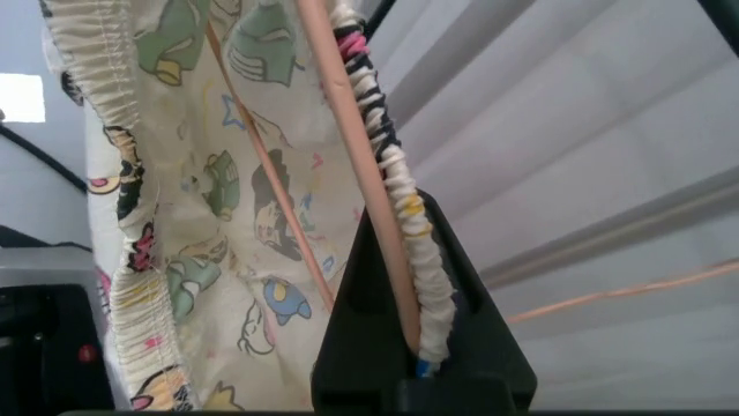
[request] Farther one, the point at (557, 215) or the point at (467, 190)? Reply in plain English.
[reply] The farther one is the point at (467, 190).
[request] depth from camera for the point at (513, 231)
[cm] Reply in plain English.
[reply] It's 95.6 cm away.
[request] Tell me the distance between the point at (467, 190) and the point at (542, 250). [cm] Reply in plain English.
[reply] About 26.0 cm apart.
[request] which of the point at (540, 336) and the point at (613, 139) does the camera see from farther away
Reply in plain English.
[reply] The point at (540, 336), it's more distant.
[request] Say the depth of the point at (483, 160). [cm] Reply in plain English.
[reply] It's roughly 99.8 cm from the lens.
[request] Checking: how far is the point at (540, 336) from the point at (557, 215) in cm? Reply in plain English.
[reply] Close to 31.6 cm.
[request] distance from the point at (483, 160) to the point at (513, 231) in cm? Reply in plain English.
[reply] Just about 20.4 cm.
